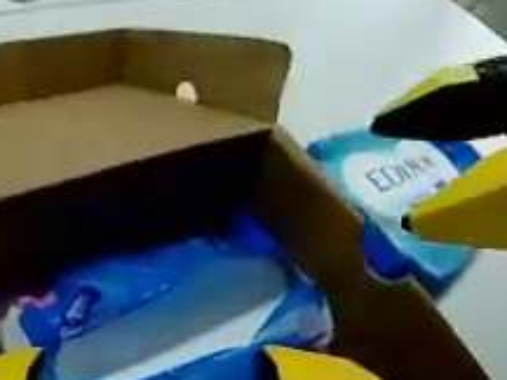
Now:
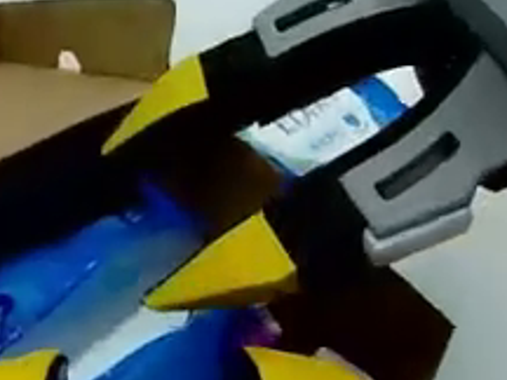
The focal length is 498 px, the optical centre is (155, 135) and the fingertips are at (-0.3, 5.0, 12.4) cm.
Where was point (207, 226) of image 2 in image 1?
[290, 260]
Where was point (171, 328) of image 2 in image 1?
[235, 344]
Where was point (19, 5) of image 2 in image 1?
[145, 33]
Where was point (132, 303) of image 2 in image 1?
[206, 317]
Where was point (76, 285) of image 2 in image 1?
[160, 290]
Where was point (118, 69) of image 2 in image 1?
[234, 105]
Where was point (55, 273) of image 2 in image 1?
[142, 277]
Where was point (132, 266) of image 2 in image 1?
[212, 284]
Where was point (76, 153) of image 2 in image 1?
[179, 175]
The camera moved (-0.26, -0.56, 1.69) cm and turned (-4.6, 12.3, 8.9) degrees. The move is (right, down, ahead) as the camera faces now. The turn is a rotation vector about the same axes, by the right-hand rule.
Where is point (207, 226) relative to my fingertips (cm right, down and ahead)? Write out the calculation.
Match in image 1: (290, 260)
Lens distortion: too large to triangulate
Estimated depth ≈ 20.6 cm
Right of the camera = (x − centre x) × depth / focal length = (207 − 155) × 20.6 / 498 = 2.2 cm
Down from the camera = (y − centre y) × depth / focal length = (226 − 135) × 20.6 / 498 = 3.8 cm
From the fingertips = (right, down, depth) − fingertips = (2.2, 3.8, 20.6) − (-0.3, 5.0, 12.4) = (2.5, -1.2, 8.2) cm
Between the fingers? no
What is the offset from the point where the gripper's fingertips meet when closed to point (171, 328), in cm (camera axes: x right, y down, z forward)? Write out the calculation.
Match in image 1: (235, 344)
Lens distortion: too large to triangulate
Estimated depth ≈ 15.8 cm
Right of the camera ≈ 0.5 cm
Down from the camera ≈ 6.5 cm
From the fingertips = (right, down, depth) − fingertips = (0.5, 6.5, 15.8) − (-0.3, 5.0, 12.4) = (0.8, 1.5, 3.4) cm
Between the fingers? no
